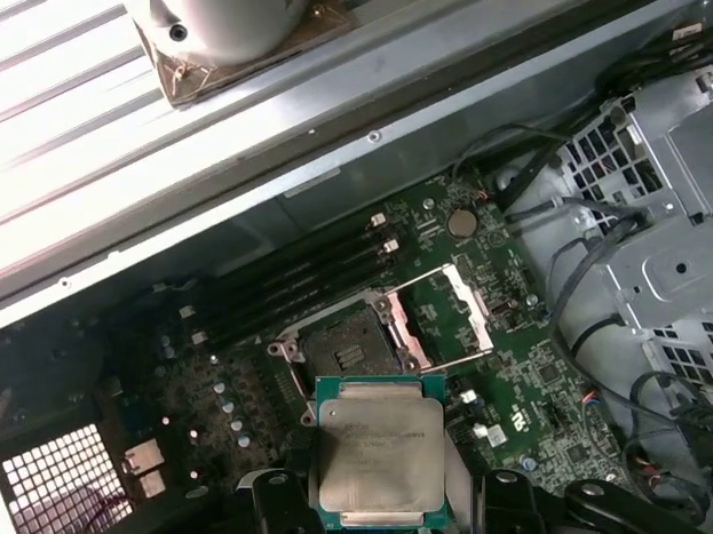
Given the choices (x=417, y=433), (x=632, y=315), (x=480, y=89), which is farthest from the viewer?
(x=632, y=315)

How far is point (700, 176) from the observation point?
248 mm

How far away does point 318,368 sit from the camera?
1.048ft

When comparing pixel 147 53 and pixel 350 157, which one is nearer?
pixel 350 157

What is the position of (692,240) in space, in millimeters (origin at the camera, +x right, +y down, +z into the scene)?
(183, -14, 245)

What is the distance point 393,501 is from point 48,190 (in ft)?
1.21

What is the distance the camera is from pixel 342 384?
15.9cm

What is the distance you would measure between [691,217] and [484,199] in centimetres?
11.9

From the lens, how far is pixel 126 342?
12.89 inches

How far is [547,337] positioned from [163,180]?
31.7cm

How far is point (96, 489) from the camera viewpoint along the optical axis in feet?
0.86

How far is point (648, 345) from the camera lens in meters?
0.34

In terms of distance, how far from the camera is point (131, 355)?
32.7 cm

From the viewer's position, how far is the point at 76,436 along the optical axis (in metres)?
0.27

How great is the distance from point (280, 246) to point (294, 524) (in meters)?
0.25

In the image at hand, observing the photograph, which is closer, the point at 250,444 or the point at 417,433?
the point at 417,433

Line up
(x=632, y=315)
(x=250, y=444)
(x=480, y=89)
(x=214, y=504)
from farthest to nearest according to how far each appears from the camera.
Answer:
(x=250, y=444)
(x=632, y=315)
(x=480, y=89)
(x=214, y=504)

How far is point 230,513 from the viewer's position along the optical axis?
0.343 ft

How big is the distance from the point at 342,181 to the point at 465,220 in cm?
11.4

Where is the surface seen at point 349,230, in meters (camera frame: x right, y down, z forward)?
(-0.005, -0.027, 0.330)

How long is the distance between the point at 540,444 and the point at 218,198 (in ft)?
0.90

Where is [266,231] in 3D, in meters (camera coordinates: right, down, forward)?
(-0.055, -0.021, 0.275)
